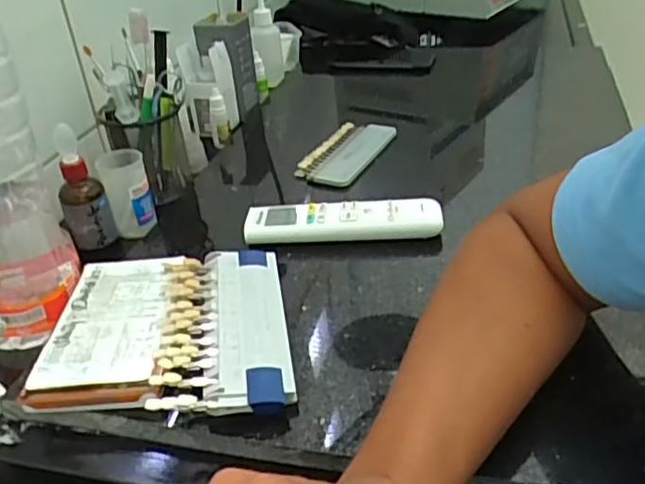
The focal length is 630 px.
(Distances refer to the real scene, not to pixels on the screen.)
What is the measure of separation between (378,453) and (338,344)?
0.148m

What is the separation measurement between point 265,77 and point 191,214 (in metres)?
0.311

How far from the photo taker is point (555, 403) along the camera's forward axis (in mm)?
403

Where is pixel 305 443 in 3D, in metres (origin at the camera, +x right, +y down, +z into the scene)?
(-0.011, 0.124, 0.386)

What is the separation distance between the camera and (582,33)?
47.62 inches

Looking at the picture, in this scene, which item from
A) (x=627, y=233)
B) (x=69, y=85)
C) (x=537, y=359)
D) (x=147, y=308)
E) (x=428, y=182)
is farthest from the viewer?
(x=428, y=182)

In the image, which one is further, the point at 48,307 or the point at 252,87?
the point at 252,87

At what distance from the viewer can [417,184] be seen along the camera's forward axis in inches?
57.46

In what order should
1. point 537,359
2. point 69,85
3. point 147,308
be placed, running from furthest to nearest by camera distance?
point 69,85 → point 147,308 → point 537,359

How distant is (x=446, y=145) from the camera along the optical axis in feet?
4.831

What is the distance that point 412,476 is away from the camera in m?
0.298

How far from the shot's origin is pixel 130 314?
47.6 centimetres

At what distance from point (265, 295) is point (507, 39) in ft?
3.282

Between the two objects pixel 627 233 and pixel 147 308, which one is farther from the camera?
pixel 147 308

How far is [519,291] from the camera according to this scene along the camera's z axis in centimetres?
38.0

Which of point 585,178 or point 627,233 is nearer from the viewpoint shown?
point 627,233

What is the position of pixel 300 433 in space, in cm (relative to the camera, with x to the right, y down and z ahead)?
(-1.4, 11.9, 39.2)

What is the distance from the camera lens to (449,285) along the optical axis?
1.317 feet

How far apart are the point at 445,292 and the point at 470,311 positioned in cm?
2.3

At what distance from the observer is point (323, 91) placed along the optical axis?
1.098m

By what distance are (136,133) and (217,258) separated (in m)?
0.207

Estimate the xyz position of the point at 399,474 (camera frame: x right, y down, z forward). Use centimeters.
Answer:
(3.7, 11.1, 30.0)

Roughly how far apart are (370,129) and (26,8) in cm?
62.9
